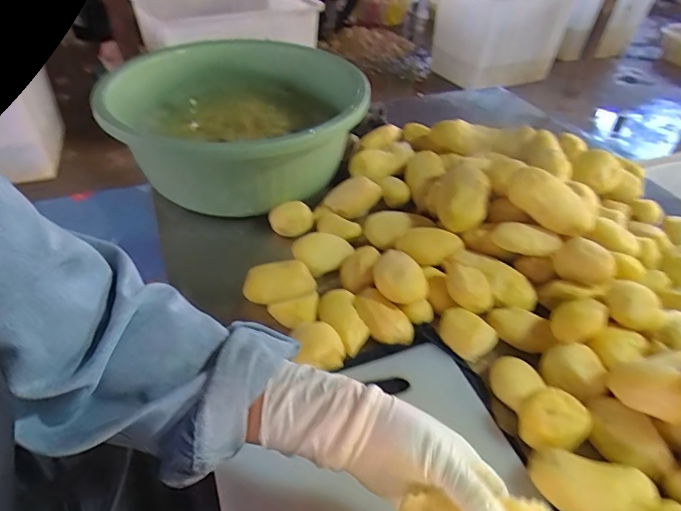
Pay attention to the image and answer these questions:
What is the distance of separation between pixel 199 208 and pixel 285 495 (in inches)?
17.35

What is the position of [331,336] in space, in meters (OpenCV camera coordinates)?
(-0.010, 0.090, 0.492)

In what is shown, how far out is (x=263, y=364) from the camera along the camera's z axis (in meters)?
0.31

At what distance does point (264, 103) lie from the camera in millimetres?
842

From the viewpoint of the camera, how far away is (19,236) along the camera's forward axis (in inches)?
9.73

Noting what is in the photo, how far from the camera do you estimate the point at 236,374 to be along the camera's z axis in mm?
296

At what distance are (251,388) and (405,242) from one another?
36.3cm

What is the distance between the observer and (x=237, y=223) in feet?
2.26

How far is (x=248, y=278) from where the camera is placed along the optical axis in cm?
57.4

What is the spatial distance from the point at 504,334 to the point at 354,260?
0.21 meters

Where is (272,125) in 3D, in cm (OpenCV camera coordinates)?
(-12.8, -24.3, 82.3)

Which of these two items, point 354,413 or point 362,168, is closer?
point 354,413

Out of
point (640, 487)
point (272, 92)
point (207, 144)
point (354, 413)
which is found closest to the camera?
point (354, 413)

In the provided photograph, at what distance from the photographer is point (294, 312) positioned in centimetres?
52.5

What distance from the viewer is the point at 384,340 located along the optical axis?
53.1cm

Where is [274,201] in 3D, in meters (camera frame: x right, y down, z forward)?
(-0.102, -0.083, 0.676)

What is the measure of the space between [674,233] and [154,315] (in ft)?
2.49

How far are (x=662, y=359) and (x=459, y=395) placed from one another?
7.88 inches

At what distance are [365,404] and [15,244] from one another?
232 millimetres

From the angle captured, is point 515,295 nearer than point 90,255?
No

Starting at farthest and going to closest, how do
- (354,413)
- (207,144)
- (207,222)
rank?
(207,222) > (207,144) > (354,413)

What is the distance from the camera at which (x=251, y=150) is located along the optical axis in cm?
55.2

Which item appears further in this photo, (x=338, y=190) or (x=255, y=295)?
(x=338, y=190)
